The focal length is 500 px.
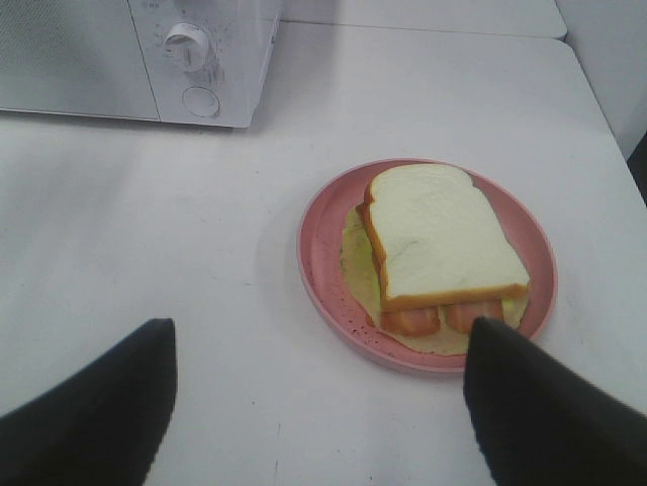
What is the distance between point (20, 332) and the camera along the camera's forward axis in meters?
0.39

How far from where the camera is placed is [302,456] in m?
0.34

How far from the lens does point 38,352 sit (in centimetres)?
37.8

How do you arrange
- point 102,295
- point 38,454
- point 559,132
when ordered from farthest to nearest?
1. point 559,132
2. point 102,295
3. point 38,454

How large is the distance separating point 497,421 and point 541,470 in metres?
0.02

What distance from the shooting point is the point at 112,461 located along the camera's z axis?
0.283ft

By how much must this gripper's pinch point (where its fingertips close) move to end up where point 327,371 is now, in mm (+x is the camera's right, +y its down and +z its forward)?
(3, 77, 255)

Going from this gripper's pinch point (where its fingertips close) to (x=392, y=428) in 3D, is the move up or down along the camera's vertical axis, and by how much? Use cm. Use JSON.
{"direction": "down", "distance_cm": 11.0}

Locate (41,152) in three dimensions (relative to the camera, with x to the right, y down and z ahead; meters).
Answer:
(-0.283, -0.072, 0.513)

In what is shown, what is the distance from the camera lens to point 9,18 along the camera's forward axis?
445 mm

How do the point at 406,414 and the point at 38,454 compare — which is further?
the point at 406,414

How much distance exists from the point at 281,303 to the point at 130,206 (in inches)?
6.96

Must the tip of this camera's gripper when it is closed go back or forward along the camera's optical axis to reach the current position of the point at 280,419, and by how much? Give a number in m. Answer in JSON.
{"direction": "forward", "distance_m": 0.232}

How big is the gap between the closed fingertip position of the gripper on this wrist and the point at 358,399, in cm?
26.2

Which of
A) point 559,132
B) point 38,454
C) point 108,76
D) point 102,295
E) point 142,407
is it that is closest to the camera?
point 38,454

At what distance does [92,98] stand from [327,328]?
32.9cm

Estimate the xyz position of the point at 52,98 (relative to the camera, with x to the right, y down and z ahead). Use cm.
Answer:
(-27.1, -12.6, 51.1)

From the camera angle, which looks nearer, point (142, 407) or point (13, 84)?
point (142, 407)

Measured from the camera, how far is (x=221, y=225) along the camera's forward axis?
460mm

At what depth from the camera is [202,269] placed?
42.9 cm

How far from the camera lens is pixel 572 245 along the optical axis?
0.46m

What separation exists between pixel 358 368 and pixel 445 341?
6.8 centimetres

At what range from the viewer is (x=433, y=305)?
372mm

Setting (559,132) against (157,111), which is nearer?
(157,111)

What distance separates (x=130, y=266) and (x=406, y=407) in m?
0.25

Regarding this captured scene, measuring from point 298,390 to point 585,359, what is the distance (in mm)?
220

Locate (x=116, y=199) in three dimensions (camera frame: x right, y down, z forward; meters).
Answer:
(-0.194, -0.023, 0.476)
